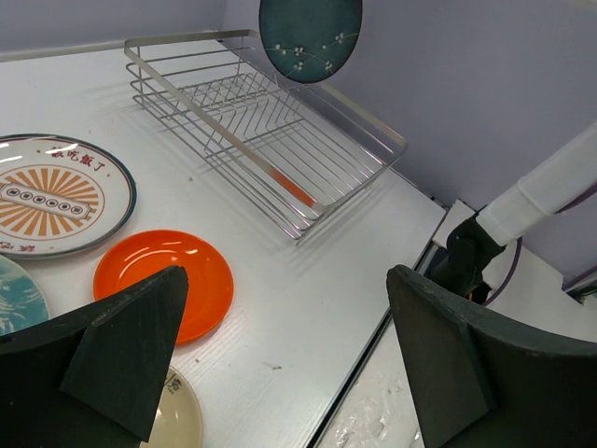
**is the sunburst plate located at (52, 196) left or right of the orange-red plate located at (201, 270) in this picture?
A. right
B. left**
B.

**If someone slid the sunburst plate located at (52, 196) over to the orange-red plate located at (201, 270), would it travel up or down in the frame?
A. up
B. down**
B.

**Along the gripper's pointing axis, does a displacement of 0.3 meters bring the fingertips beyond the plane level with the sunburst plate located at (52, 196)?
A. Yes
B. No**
A.

